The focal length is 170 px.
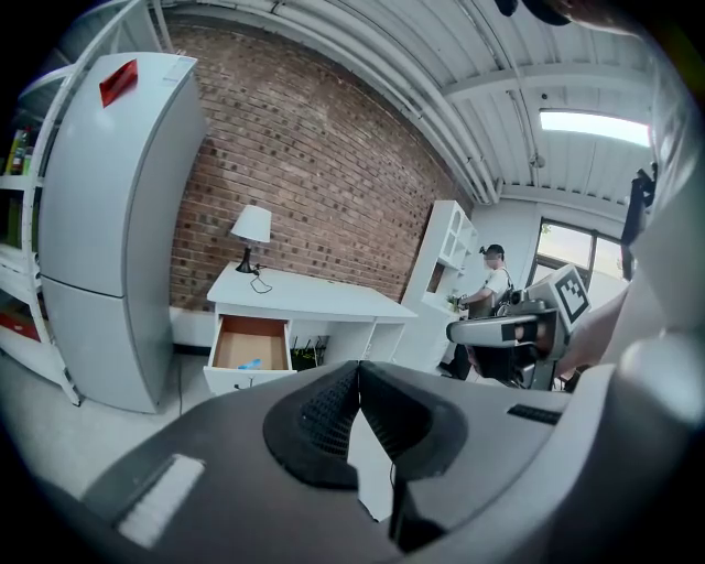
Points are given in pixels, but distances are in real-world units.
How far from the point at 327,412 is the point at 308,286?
0.976 m

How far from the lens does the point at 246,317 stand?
0.658 meters

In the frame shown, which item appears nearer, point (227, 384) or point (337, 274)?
point (227, 384)

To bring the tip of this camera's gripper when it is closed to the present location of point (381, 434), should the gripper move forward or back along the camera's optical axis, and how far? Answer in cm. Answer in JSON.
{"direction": "back", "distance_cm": 3.3}

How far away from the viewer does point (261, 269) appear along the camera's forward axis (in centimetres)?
102.6

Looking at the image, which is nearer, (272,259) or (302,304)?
(302,304)

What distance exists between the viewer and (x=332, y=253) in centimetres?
134.6

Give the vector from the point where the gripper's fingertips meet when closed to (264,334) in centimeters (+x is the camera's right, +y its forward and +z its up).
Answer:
(-45.4, 62.7, -21.1)

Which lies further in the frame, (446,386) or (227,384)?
(227,384)

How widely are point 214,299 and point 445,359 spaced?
8.763 ft

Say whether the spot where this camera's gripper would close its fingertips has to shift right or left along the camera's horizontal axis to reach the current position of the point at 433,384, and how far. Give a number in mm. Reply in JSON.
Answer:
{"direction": "right", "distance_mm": 29}

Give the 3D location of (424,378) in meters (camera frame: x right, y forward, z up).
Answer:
(0.038, 0.080, -0.054)

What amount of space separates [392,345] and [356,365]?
4.118 ft

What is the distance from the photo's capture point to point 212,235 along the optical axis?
838 millimetres

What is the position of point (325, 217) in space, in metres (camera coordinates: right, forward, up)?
(-0.234, 1.220, 0.483)

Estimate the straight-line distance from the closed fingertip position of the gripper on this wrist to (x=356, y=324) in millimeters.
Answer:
1080

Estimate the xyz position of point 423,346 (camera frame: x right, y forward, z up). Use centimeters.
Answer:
(71.1, 162.4, -69.7)

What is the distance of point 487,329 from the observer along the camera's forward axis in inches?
6.34

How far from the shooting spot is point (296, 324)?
1238 mm

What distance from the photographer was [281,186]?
982 mm

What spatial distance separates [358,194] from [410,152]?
839mm

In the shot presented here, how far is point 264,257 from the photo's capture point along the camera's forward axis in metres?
1.069

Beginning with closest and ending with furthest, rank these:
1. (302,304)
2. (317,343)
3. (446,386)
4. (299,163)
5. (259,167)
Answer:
1. (446,386)
2. (302,304)
3. (259,167)
4. (299,163)
5. (317,343)

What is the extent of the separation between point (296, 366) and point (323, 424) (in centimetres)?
138.4

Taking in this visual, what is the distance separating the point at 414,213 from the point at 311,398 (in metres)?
1.966

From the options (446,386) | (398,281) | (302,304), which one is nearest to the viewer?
(446,386)

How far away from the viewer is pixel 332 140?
1.039 m
